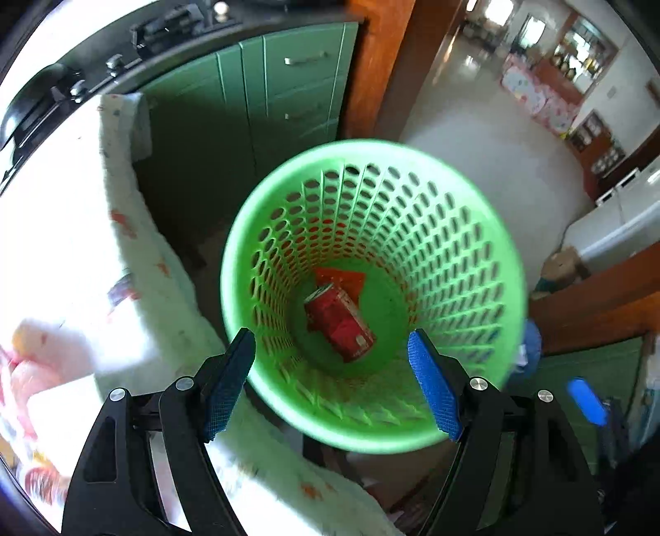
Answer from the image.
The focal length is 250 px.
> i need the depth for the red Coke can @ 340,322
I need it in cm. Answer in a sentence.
The red Coke can @ 340,322 sits 35 cm from the camera.
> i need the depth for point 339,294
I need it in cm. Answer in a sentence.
Point 339,294 sits 36 cm from the camera.
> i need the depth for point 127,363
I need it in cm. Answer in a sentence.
Point 127,363 sits 12 cm from the camera.
